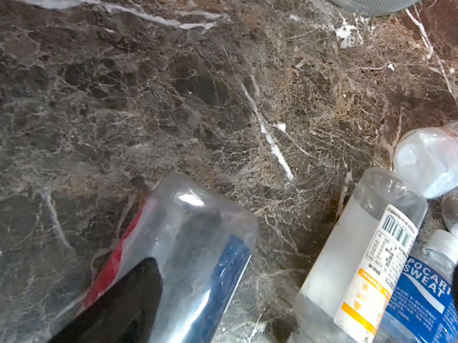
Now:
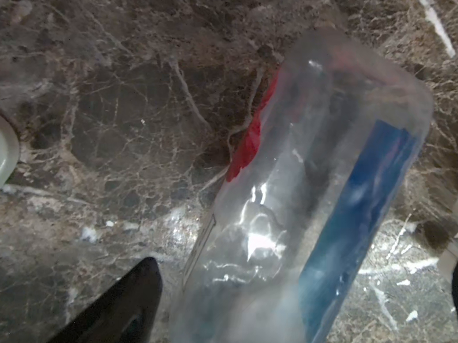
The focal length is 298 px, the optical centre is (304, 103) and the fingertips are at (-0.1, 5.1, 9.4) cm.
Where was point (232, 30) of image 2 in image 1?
[109, 164]
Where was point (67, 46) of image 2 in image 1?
out of view
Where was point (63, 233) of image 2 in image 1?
out of view
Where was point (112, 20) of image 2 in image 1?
out of view
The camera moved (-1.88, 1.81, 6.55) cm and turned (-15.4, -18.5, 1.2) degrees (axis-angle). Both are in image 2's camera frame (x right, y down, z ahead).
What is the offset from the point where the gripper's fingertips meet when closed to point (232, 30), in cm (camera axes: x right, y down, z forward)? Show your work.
Match in image 1: (109, 164)
Lens distortion: small, but non-square pixels can throw off triangulation
Depth by eye: about 15.7 cm
Right of the camera: about -3.8 cm
Down from the camera: about -3.6 cm
Offset = (right, down, depth) - fingertips = (-3.8, -3.6, 15.7) - (-0.1, 5.1, 9.4) = (-3.7, -8.7, 6.3) cm
Would closing now pinch that exact spot? no
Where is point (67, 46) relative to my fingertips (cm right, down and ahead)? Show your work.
Match in image 1: out of view, so can't triangulate
Depth by eye: about 14.5 cm
Right of the camera: about -11.6 cm
Down from the camera: about -2.6 cm
Offset = (right, down, depth) - fingertips = (-11.6, -2.6, 14.5) - (-0.1, 5.1, 9.4) = (-11.5, -7.7, 5.1) cm
Would closing now pinch that exact spot? no
